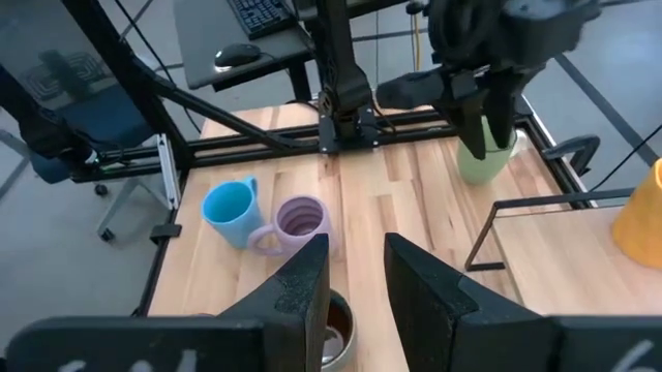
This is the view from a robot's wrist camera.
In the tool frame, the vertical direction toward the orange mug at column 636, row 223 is down.
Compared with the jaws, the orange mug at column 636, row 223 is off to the right.
